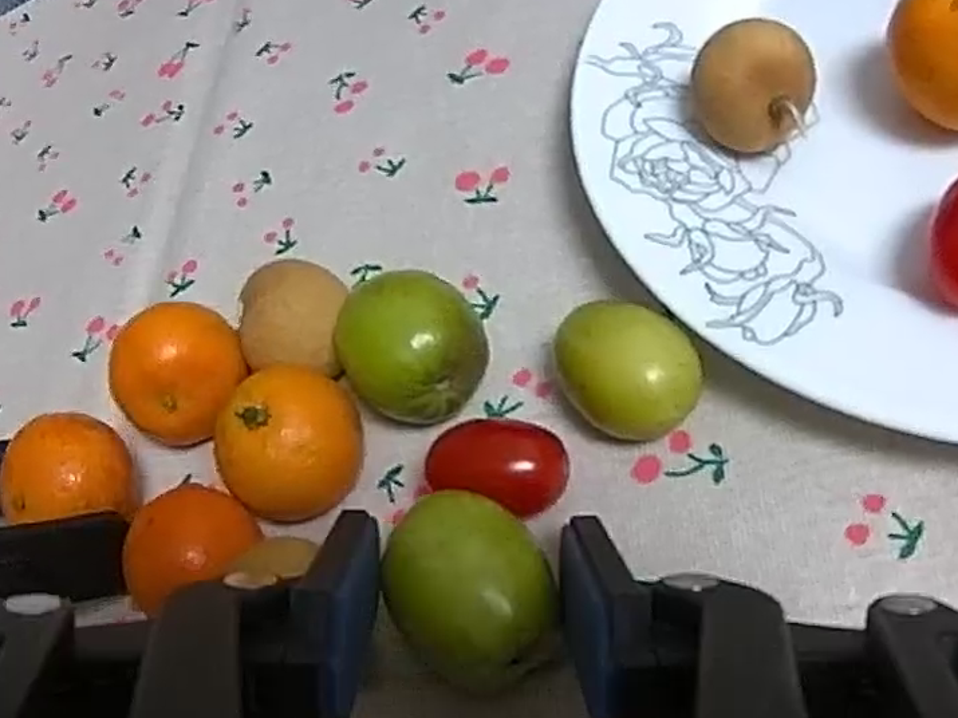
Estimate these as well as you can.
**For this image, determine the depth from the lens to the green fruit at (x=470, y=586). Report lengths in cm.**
Its depth is about 13.6 cm.

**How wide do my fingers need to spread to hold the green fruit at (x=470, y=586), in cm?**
Maybe 2.4 cm.

